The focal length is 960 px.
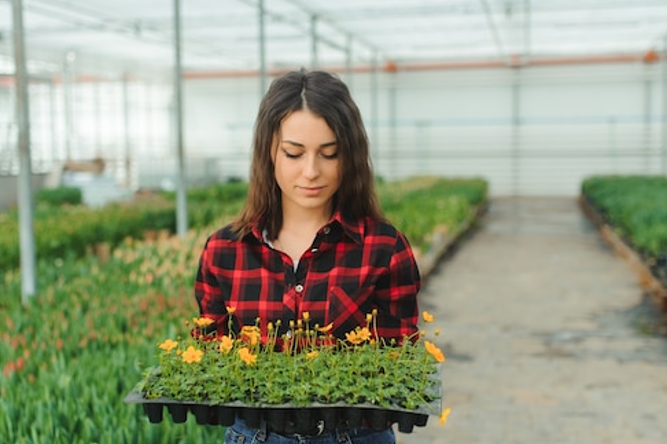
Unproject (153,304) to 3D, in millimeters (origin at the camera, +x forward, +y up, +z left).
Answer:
(4659, -403, 883)

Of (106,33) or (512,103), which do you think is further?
(512,103)

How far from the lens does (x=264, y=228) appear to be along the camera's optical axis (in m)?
1.88

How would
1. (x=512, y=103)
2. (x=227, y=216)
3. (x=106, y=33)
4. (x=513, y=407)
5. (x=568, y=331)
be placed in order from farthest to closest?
(x=512, y=103) > (x=106, y=33) > (x=227, y=216) > (x=568, y=331) > (x=513, y=407)

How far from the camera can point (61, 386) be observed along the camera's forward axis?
3073mm

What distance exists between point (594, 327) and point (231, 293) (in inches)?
220

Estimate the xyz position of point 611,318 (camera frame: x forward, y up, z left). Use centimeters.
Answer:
(733, -73, -212)

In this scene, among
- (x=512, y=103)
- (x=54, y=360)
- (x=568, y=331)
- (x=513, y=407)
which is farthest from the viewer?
(x=512, y=103)

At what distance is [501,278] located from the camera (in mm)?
9611

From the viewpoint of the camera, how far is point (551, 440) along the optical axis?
14.0 ft

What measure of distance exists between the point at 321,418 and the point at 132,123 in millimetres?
24713

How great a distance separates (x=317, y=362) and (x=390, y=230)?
29 centimetres

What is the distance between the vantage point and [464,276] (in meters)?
9.64

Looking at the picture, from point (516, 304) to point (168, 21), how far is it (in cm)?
864

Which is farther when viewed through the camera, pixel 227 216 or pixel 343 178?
pixel 227 216

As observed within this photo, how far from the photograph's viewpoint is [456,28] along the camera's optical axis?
53.4 ft

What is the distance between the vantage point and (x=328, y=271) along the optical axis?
181cm

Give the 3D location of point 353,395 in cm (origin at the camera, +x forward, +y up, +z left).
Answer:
(169, -31, -4)

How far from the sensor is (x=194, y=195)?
1467 cm

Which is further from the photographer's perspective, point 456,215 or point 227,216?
point 456,215

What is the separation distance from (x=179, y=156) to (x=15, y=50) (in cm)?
320

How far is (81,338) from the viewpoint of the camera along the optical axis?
12.9 feet

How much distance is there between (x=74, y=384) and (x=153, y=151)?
22.7 meters
